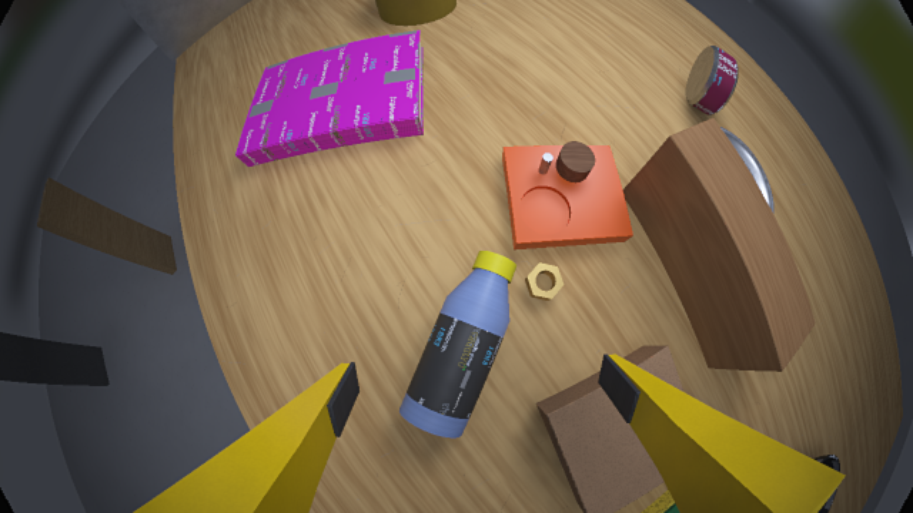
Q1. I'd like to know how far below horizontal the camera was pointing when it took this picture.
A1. Around 75 deg

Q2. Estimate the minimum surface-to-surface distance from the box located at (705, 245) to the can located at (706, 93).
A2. Around 10.4 cm

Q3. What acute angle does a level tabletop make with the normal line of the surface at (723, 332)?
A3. Around 0 deg

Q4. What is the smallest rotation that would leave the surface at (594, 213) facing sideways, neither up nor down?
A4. Around 90 deg

